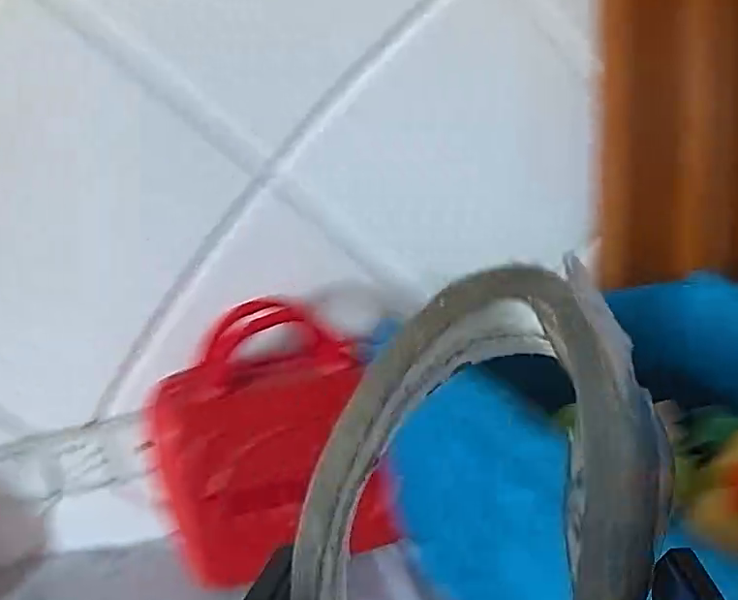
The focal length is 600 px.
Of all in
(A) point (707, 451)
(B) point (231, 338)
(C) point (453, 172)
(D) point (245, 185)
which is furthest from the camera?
(C) point (453, 172)

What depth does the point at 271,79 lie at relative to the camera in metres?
0.629

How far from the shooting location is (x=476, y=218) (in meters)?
0.748

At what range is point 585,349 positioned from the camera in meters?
0.097

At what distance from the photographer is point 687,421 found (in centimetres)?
44.2

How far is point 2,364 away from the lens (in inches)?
22.82

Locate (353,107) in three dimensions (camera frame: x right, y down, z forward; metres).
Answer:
(-0.024, -0.223, 0.667)

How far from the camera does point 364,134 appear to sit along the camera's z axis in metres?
0.678

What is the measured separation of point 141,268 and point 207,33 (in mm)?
262

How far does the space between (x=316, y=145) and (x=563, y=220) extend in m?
0.355

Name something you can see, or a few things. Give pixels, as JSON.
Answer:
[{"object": "clear tape roll", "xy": [473, 559]}]

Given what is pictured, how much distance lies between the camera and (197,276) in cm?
64.7

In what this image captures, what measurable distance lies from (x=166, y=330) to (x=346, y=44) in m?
0.376

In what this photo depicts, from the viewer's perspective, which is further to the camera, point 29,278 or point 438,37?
point 438,37

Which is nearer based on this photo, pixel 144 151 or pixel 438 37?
pixel 144 151

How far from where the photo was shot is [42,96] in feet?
1.786

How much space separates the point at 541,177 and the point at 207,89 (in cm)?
43.8

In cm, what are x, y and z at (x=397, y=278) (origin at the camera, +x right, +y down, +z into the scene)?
(3.4, -2.6, 73.1)
